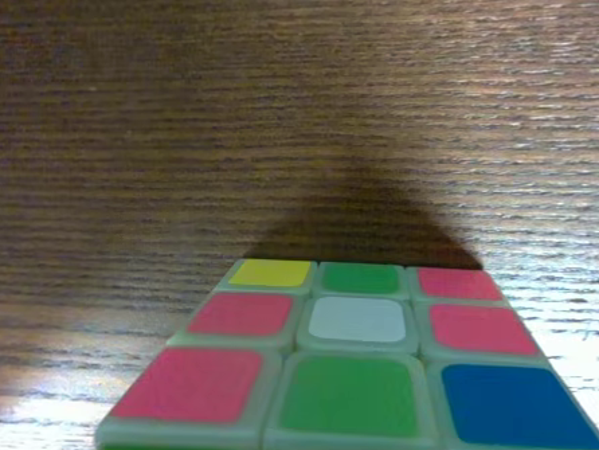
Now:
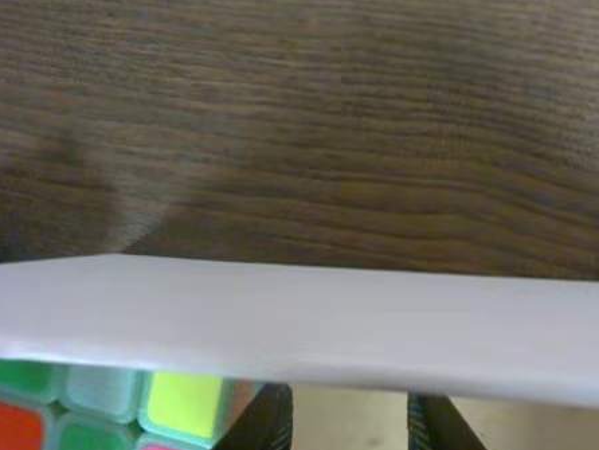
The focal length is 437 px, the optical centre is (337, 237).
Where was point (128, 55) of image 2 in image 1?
out of view
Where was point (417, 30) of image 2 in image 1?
out of view
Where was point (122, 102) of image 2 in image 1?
out of view
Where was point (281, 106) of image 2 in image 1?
out of view
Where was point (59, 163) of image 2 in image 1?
out of view
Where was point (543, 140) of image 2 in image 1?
out of view
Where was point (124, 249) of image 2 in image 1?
out of view
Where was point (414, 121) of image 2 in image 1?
out of view
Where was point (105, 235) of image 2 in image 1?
out of view
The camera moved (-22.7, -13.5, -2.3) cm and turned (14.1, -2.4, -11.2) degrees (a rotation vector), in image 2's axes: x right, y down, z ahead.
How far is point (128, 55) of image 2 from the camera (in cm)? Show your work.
In image 1: out of view, so can't triangulate
Depth ≈ 15.4 cm
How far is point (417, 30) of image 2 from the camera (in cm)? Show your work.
In image 1: out of view, so can't triangulate
Depth ≈ 14.0 cm
